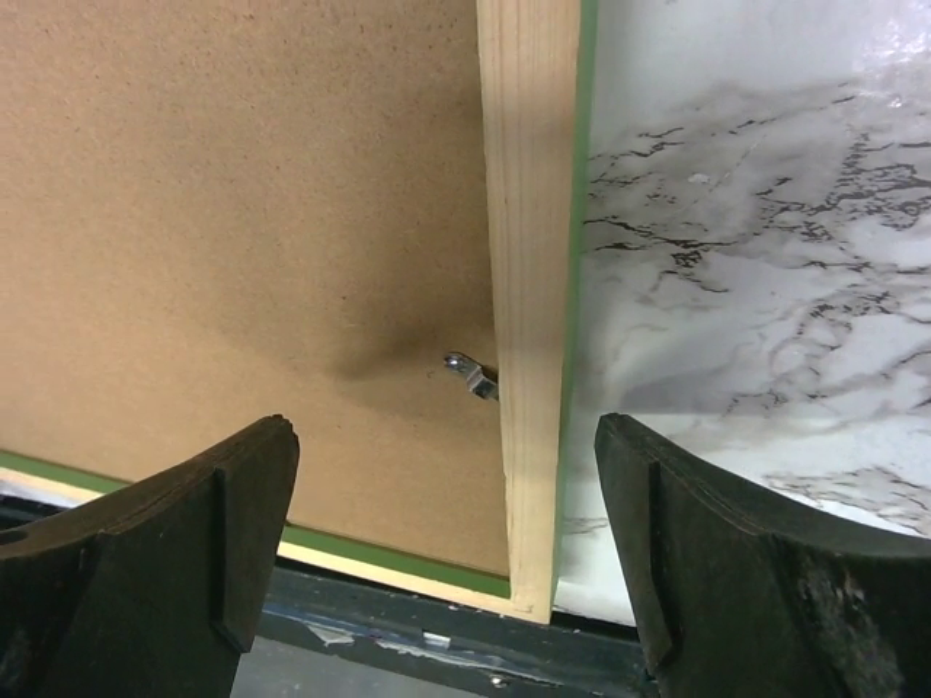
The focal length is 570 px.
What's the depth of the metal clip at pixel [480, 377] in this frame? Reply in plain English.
The range from the camera to the metal clip at pixel [480, 377] is 149 millimetres.

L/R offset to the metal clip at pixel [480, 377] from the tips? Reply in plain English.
Seen from the wrist camera, the metal clip at pixel [480, 377] is offset from the fingertips by 9 millimetres right.

